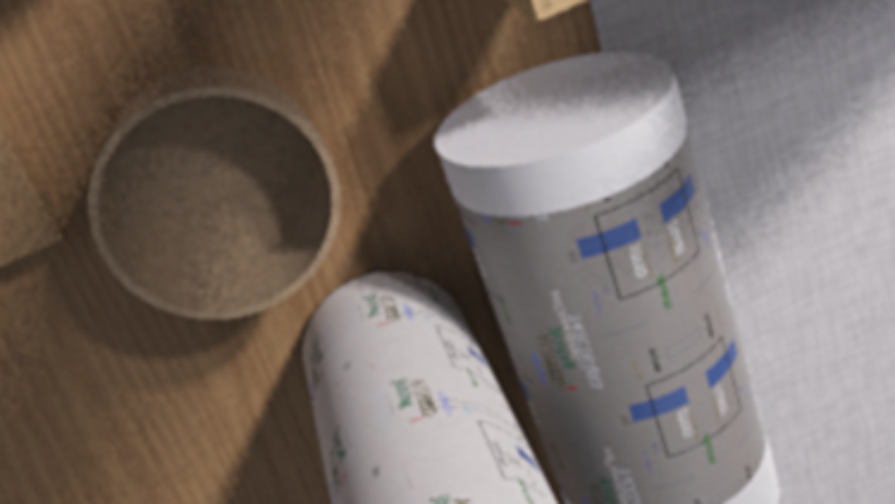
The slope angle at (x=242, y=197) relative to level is 0°.
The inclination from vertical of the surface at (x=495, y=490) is 0°.
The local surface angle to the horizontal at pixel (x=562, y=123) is 90°.
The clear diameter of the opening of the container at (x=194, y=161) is 63 mm.
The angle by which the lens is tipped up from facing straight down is 27°.
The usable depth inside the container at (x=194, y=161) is 27 mm.
